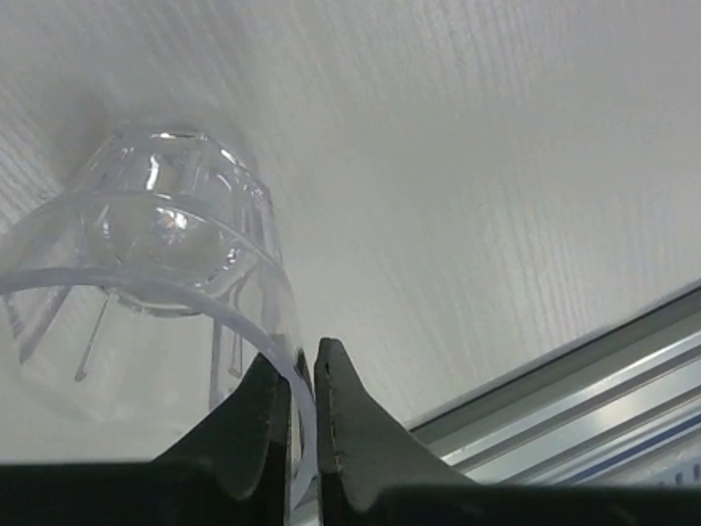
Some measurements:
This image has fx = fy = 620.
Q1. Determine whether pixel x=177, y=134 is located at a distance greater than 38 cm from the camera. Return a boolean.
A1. false

